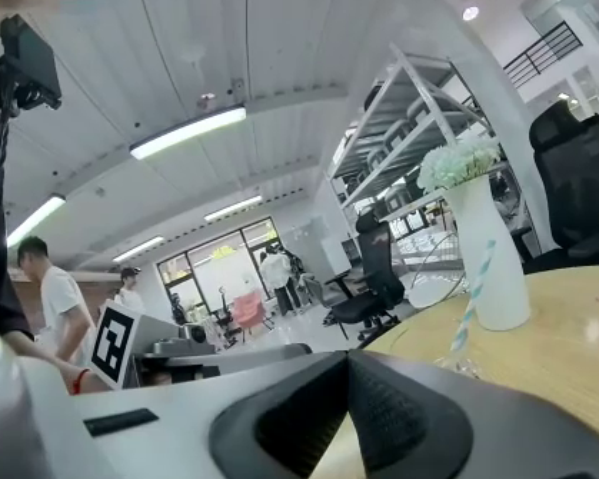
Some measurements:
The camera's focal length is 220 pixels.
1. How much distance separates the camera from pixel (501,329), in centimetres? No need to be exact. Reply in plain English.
From the viewpoint of this photo, pixel (501,329) is 22 cm away.
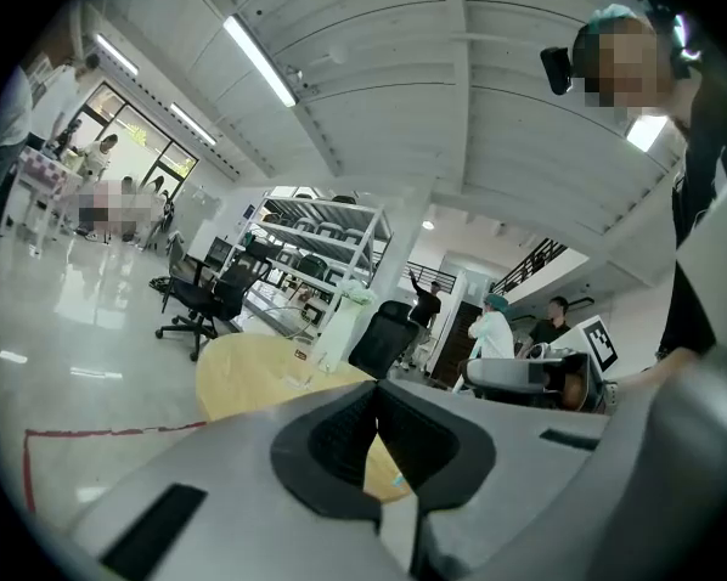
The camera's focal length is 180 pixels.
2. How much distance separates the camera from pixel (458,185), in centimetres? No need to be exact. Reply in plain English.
From the viewpoint of this photo, pixel (458,185) is 184 cm away.
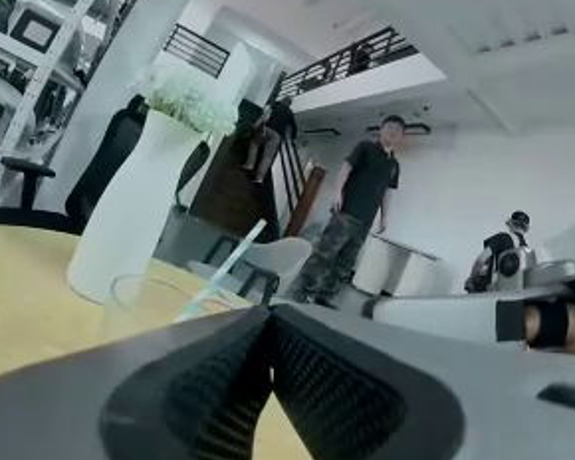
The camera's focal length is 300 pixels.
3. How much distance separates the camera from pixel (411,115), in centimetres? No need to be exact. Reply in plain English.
From the viewpoint of this photo, pixel (411,115) is 410 cm away.
